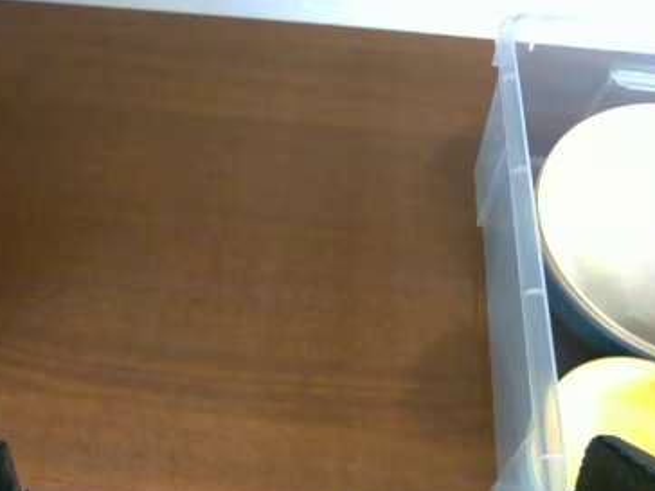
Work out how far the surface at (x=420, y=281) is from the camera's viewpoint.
Along the camera's viewing axis, the surface at (x=420, y=281) is 17.6 inches out.
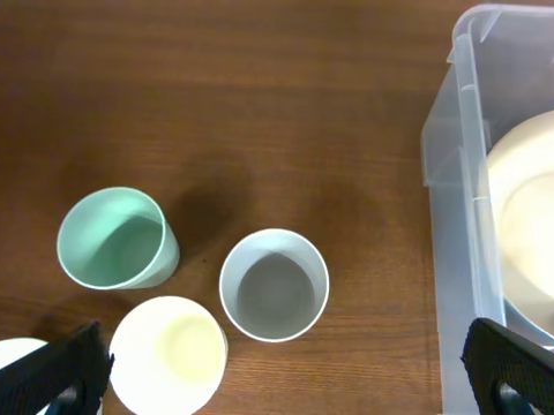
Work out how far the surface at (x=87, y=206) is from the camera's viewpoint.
Along the camera's viewing axis, the surface at (x=87, y=206) is 11.4 inches out.
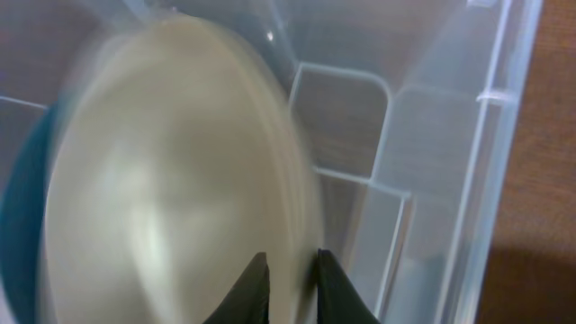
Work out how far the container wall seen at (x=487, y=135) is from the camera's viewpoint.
Along the camera's viewing axis, the container wall seen at (x=487, y=135) is 7.6 inches out.
